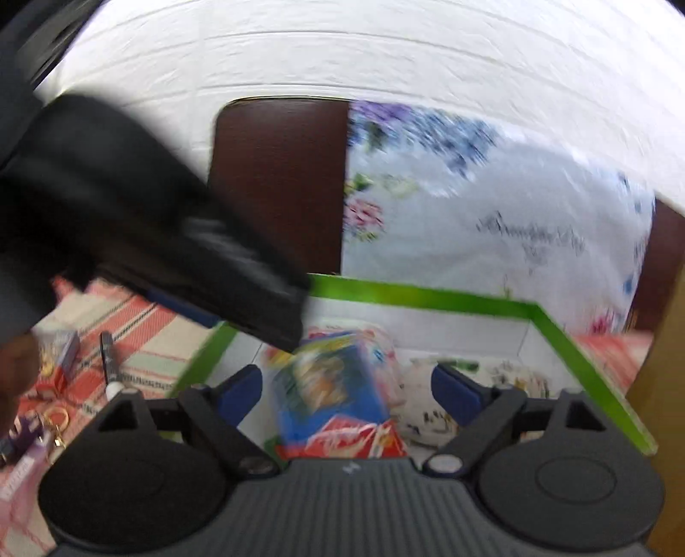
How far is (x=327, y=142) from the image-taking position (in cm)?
32.7

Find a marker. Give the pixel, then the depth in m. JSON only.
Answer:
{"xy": [106, 355], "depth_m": 0.252}

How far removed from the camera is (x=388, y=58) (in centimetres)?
30.1

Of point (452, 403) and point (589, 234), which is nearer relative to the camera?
point (452, 403)

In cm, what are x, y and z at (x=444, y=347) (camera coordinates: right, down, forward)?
(9.6, 5.3, 31.6)

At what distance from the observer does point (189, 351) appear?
0.292 metres

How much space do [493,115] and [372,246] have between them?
0.231m

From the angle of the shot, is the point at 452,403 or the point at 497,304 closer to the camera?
the point at 452,403

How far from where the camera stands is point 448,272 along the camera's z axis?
379mm

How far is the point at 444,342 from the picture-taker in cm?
31.5

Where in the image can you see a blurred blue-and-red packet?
(338,398)

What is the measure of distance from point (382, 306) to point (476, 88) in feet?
0.966

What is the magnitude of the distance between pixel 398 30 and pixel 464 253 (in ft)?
0.966

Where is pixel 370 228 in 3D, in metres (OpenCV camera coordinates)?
(0.022, -0.077, 0.360)

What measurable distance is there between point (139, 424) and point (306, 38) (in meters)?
0.412

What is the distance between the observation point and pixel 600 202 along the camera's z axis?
0.335 meters

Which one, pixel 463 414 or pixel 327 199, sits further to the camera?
pixel 327 199

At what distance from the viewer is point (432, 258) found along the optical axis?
373 mm

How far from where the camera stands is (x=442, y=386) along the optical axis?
0.119m
